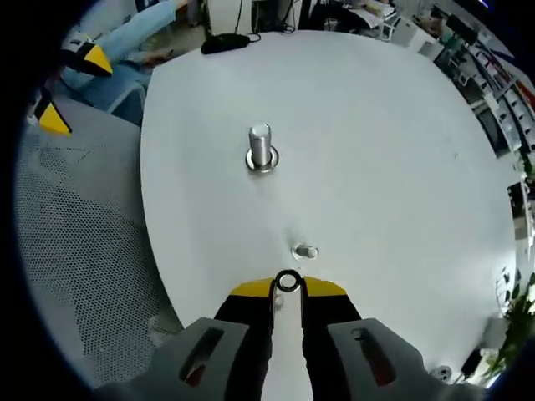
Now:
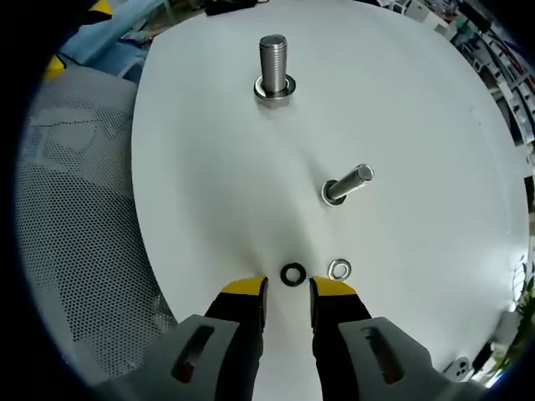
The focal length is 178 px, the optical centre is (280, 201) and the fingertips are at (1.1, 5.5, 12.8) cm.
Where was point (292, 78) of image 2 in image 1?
[276, 151]
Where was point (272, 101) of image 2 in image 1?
[260, 172]
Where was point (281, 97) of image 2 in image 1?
[267, 170]
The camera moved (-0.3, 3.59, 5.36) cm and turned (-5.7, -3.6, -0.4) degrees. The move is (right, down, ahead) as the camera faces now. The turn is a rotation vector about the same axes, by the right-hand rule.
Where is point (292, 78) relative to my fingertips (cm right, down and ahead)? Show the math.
Match in image 1: (276, 151)
Lens distortion: too large to triangulate
Estimated depth ≈ 13.4 cm
Right of the camera ≈ 1.0 cm
Down from the camera ≈ -11.2 cm
From the fingertips = (right, down, depth) - fingertips = (1.0, -11.2, 13.4) - (1.1, 5.5, 12.8) = (-0.1, -16.7, 0.6) cm
Would closing now pinch that exact spot? no
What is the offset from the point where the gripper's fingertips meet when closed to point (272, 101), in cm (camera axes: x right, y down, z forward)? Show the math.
Match in image 1: (260, 172)
Lens distortion: too large to triangulate
Estimated depth ≈ 13.7 cm
Right of the camera ≈ -0.7 cm
Down from the camera ≈ -8.7 cm
From the fingertips = (right, down, depth) - fingertips = (-0.7, -8.7, 13.7) - (1.1, 5.5, 12.8) = (-1.8, -14.2, 0.9) cm
Would closing now pinch that exact spot? no
